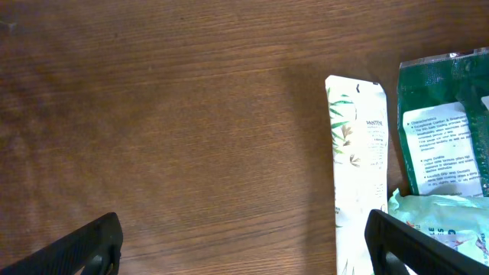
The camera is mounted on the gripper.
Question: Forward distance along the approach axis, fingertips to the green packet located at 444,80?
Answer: roughly 15.2 centimeters

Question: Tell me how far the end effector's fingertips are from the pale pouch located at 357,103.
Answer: roughly 15.0 centimeters

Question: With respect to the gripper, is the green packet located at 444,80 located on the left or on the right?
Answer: right

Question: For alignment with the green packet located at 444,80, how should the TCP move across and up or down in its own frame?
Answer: right: 18.1 centimeters; up: 2.1 centimeters

